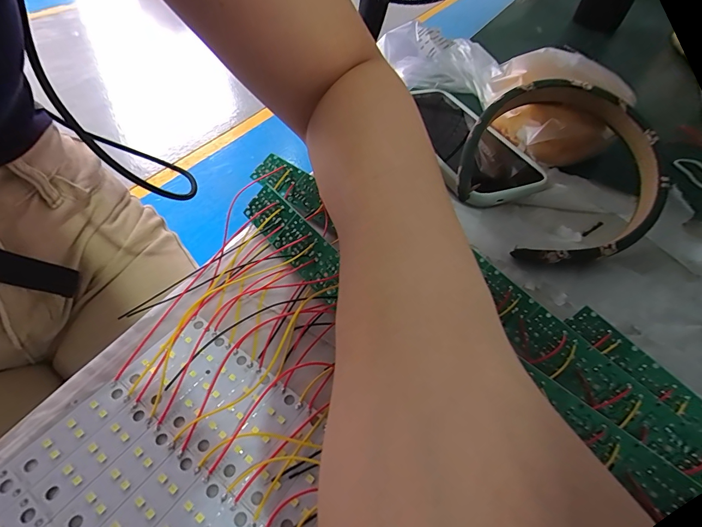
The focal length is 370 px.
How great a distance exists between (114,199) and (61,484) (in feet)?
1.098

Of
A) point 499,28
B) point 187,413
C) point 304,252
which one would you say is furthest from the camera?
point 499,28

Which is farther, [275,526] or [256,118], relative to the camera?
[256,118]

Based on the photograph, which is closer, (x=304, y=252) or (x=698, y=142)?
(x=304, y=252)

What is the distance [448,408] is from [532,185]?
250 millimetres

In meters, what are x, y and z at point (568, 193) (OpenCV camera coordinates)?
(0.171, -0.055, 0.289)

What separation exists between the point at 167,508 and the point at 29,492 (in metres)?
0.054

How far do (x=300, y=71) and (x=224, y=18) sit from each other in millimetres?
49

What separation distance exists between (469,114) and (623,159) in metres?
0.136

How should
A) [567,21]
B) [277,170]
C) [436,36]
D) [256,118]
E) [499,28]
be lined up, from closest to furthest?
[277,170] < [436,36] < [567,21] < [499,28] < [256,118]

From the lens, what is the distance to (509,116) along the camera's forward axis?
312mm

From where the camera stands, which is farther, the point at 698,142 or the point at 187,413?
the point at 698,142

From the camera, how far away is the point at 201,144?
54.57 inches

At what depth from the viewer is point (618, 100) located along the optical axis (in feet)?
0.851

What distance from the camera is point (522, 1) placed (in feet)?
1.927

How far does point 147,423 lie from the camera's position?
0.164 meters

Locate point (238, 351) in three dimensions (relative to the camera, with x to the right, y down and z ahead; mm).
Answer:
(-58, 45, 188)

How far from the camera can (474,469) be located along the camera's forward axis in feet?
0.267

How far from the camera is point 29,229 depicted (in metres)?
0.305

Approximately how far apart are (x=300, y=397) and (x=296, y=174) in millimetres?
155

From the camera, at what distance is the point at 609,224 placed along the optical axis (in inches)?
11.06

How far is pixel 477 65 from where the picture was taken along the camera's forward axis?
1.202 feet

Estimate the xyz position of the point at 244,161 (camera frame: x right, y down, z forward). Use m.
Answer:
(-0.409, -0.392, 1.418)
